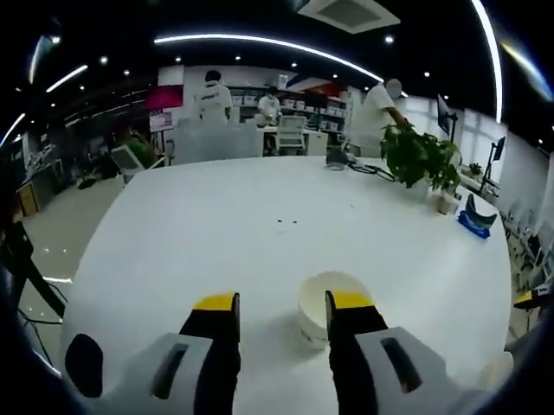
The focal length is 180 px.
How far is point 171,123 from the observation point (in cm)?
219.0

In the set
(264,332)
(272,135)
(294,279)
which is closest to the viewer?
(264,332)

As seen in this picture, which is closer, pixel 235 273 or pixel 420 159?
pixel 235 273

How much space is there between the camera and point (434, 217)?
0.484 metres

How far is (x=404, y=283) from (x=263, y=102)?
4.157 meters

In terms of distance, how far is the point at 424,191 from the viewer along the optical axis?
1.892ft

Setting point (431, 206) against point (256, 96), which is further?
point (256, 96)

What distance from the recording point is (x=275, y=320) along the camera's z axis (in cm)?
20.4

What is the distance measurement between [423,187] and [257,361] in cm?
77.1

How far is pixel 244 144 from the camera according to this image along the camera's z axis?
888 millimetres

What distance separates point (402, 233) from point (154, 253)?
0.566 meters

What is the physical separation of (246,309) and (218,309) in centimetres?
15.8

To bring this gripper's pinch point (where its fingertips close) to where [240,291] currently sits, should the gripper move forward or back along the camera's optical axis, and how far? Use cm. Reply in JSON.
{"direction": "forward", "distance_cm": 11.4}

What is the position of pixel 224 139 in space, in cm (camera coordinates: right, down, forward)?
(-28.3, -33.8, 84.2)

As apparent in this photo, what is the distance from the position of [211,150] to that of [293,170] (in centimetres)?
41.9

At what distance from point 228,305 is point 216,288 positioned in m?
0.180

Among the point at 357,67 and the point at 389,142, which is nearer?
the point at 389,142

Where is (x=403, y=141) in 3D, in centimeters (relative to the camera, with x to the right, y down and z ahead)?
(44.4, -23.8, 52.2)

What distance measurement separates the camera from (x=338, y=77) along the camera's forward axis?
4704mm

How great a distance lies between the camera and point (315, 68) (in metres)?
4.334

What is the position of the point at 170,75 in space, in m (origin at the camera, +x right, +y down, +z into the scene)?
(-2.750, -3.280, 3.034)

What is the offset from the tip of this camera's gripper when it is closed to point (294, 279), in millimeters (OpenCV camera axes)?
(24, 63, 144)

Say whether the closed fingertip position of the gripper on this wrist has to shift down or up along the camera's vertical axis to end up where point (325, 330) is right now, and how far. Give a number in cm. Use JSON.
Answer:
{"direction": "down", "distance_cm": 5.4}

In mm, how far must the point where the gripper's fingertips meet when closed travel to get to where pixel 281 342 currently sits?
123

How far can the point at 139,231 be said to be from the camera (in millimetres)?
323

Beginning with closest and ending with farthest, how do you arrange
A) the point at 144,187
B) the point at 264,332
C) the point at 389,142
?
1. the point at 264,332
2. the point at 144,187
3. the point at 389,142

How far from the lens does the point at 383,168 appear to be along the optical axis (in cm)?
101.7
